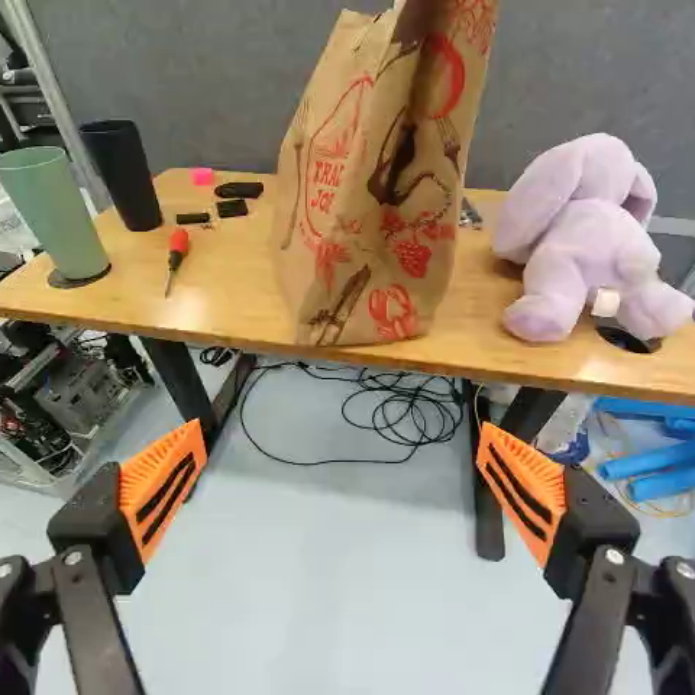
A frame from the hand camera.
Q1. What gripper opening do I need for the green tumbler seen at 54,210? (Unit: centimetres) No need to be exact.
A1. 8 centimetres

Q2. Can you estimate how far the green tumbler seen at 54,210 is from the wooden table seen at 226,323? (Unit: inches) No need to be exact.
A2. 11 inches

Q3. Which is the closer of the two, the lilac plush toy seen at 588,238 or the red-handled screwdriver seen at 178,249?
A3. the lilac plush toy

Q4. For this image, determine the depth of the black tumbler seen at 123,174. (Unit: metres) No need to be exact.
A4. 0.59 metres

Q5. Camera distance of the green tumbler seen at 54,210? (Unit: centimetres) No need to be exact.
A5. 47 centimetres

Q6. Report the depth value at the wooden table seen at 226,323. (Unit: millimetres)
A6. 480 millimetres

